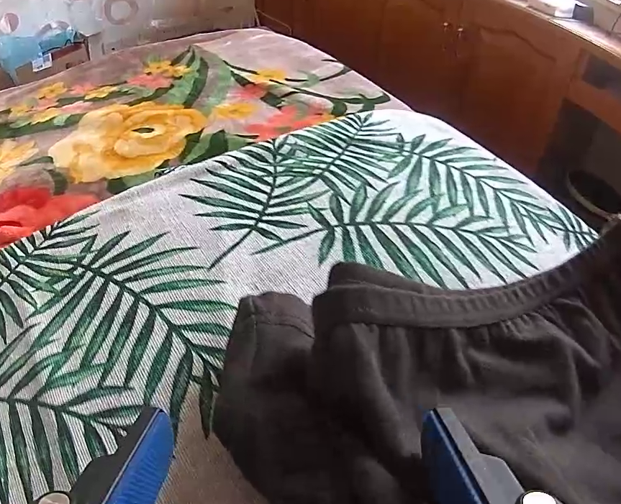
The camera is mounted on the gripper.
- nearest pick (the spot at (16, 231), the spot at (341, 486)): the spot at (341, 486)
- deeper object, the spot at (310, 290) vs the spot at (185, 101): the spot at (185, 101)
- est. distance the spot at (310, 290) to the spot at (242, 16): 1.974 metres
- camera-nearest of the spot at (239, 221) and the spot at (242, 16): the spot at (239, 221)
- Distance (the spot at (185, 101), the spot at (341, 486)): 0.885 metres
- the spot at (327, 454) depth: 0.118 metres
- real distance the spot at (327, 454) to the spot at (16, 231): 0.645 metres
